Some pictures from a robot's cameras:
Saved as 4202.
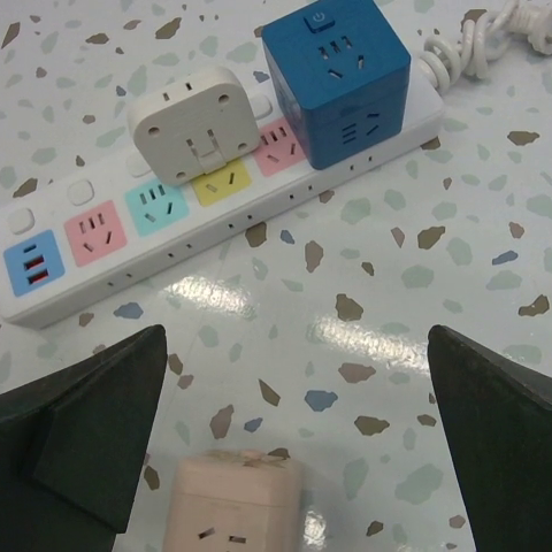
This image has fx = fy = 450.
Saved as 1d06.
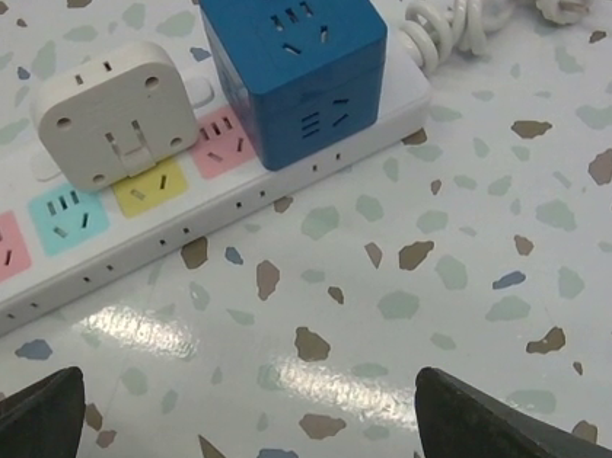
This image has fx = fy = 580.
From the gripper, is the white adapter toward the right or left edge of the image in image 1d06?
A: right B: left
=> B
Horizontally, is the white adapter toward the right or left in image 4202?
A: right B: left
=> B
